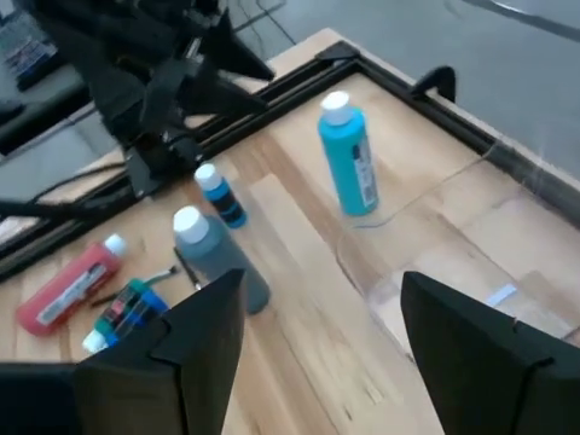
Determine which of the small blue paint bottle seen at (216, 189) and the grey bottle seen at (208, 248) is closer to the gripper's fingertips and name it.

the grey bottle

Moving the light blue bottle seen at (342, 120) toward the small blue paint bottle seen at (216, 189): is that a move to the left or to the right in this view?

left

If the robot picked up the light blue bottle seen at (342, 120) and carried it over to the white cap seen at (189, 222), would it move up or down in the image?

down

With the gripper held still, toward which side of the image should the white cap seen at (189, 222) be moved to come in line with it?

right

